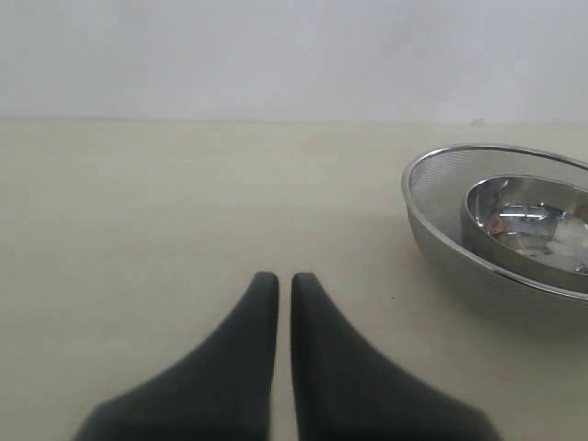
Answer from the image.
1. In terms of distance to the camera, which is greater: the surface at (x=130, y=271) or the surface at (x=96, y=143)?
the surface at (x=96, y=143)
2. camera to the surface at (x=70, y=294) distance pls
13.9 inches
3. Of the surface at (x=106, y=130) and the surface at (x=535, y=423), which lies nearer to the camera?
the surface at (x=535, y=423)
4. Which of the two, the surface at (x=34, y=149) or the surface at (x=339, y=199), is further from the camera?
the surface at (x=34, y=149)
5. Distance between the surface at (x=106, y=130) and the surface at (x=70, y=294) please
13.2 inches
